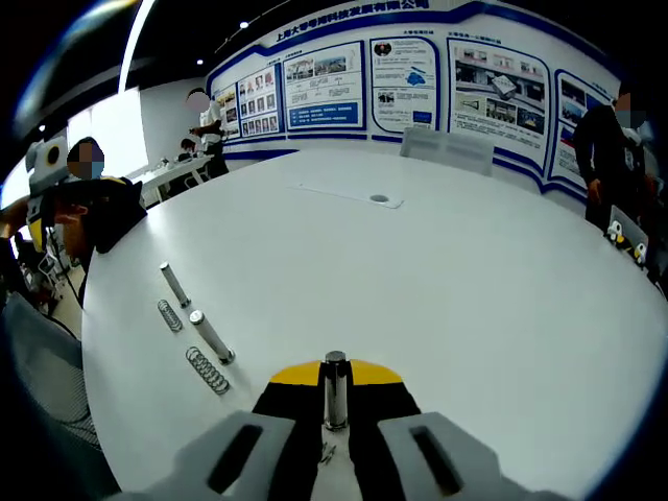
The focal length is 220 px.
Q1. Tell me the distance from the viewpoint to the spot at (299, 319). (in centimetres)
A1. Roughly 19.9 cm

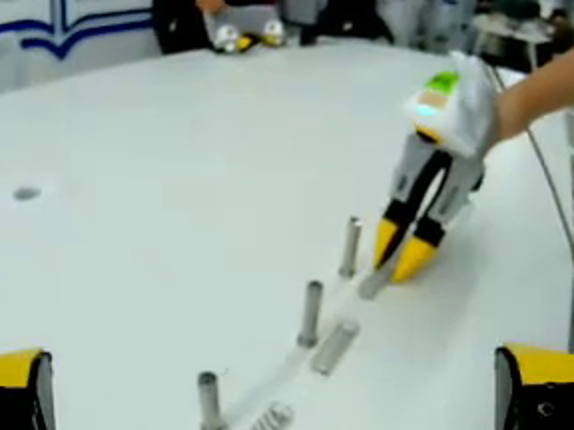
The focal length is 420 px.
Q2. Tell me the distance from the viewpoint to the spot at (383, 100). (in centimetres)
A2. Roughly 91.2 cm

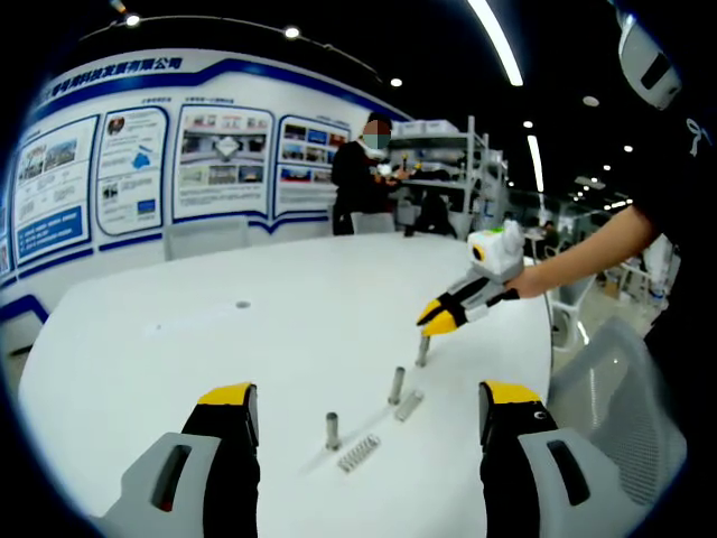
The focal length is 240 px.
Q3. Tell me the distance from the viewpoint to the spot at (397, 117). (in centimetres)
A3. Roughly 304.6 cm

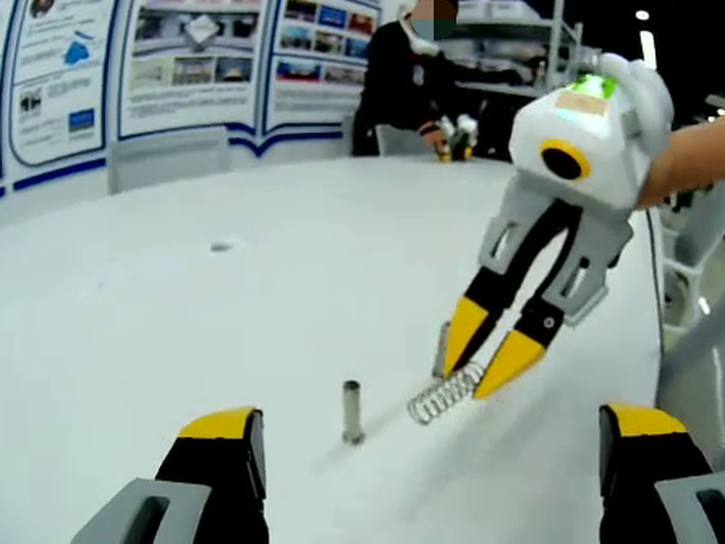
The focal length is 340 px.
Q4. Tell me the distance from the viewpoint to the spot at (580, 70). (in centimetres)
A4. Roughly 222.0 cm

